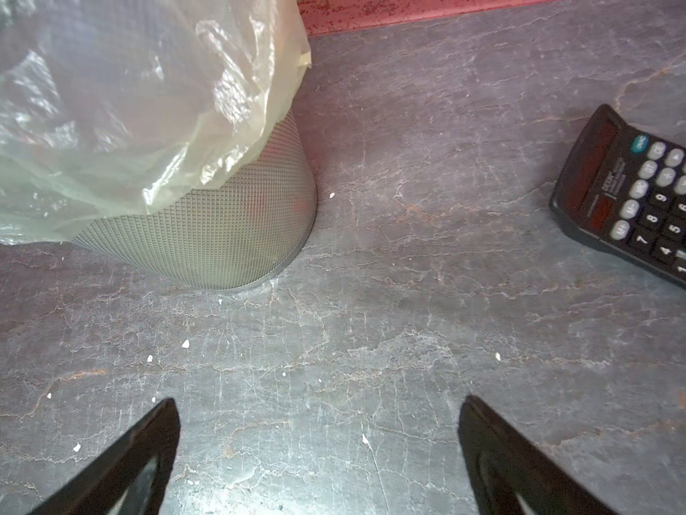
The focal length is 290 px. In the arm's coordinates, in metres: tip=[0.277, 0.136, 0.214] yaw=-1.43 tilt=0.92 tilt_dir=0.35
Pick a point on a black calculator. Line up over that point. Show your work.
Black calculator: at (648, 209)
Where the gripper would land: (372, 402)
Gap right in the picture: about 0.250 m
Gap up in the picture: about 0.144 m
Picture right, in the arm's axes = (cos(yaw), sin(yaw)) = (cos(-1.43), sin(-1.43)) = (0.140, -0.990)
Picture up, in the arm's axes = (-sin(yaw), cos(yaw)) = (0.990, 0.140)
Move = gap right * picture right + gap up * picture up = 0.250 * (0.140, -0.990) + 0.144 * (0.990, 0.140) = (0.178, -0.227) m
New position = tip + move = (0.277, 0.136) + (0.178, -0.227) = (0.455, -0.091) m
Length of the move = sqrt(0.178^2 + (-0.227)^2) = 0.288 m
Lined up before moving (within 0.02 m)? 0.288 >= 0.02, so no
